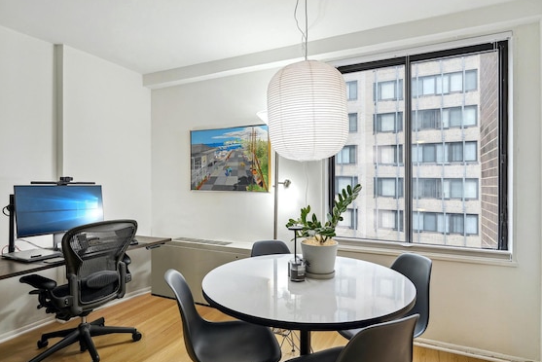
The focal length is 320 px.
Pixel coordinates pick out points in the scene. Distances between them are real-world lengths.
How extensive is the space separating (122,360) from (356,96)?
2.93 m

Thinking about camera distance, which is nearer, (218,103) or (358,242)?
(358,242)

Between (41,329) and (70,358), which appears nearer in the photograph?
(70,358)

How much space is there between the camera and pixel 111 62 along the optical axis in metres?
3.53

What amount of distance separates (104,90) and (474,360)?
4.17m

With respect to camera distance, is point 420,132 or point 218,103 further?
point 218,103

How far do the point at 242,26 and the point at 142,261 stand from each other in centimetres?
279

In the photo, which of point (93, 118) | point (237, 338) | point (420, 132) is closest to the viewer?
point (237, 338)

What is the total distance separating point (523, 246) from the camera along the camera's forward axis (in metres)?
2.25

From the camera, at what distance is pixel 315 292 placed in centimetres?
155

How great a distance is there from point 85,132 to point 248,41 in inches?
73.2

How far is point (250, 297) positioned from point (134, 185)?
9.23 feet

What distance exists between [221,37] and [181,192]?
5.96 feet

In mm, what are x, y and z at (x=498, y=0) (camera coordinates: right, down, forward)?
(1615, -1278, 2253)

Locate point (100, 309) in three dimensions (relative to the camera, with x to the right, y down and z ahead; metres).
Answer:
(-1.74, 1.32, 3.29)

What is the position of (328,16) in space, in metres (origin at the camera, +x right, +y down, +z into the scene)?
(0.45, -1.29, 2.51)

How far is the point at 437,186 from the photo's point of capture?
269 cm

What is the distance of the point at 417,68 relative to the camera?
2.75 metres

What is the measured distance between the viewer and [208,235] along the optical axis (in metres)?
3.67

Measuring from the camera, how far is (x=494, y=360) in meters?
2.29

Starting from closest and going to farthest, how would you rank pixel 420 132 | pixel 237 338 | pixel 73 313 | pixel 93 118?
pixel 237 338 → pixel 73 313 → pixel 420 132 → pixel 93 118

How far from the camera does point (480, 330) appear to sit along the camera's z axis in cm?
235

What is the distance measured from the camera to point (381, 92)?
2912 millimetres
